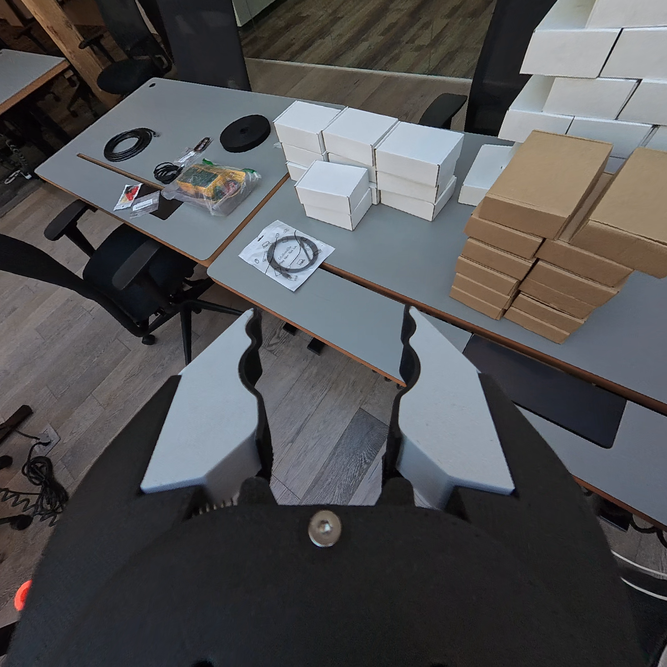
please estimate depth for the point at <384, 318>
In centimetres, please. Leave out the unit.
62.2

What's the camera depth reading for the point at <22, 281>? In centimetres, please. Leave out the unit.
216.7

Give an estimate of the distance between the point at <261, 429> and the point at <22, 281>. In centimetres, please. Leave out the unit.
321.0

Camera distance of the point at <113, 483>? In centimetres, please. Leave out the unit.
6.1

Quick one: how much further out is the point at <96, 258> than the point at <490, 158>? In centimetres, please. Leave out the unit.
56.9

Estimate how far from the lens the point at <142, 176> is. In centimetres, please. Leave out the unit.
104.9

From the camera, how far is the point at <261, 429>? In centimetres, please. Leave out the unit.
7.3

